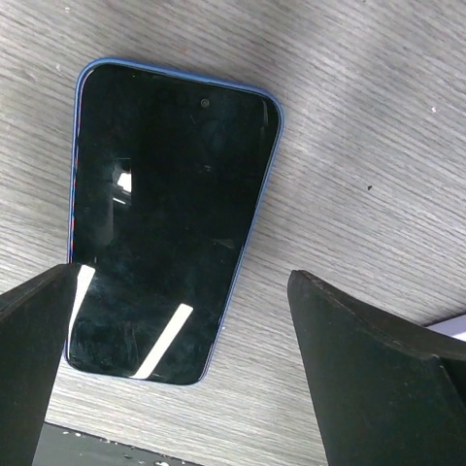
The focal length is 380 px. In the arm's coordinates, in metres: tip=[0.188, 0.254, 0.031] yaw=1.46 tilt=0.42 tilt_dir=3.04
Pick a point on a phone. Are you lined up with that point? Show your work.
Phone: at (176, 146)
Spot straight below the gripper: (180, 264)
Offset right in the image: about -0.002 m
Offset up in the image: about 0.050 m
Image right, in the arm's axes = (cos(yaw), sin(yaw)) = (cos(1.46), sin(1.46)) = (0.111, 0.994)
Image up, in the arm's axes = (-sin(yaw), cos(yaw)) = (-0.994, 0.111)
Move = offset right * image right + offset up * image up = -0.002 * (0.111, 0.994) + 0.050 * (-0.994, 0.111) = (-0.050, 0.004) m
New position = tip + move = (0.188, 0.254) + (-0.050, 0.004) = (0.138, 0.258) m
Distance to move = sqrt((-0.050)^2 + 0.004^2) = 0.050 m
Lined up (within 0.02 m)? 0.050 >= 0.02, so no
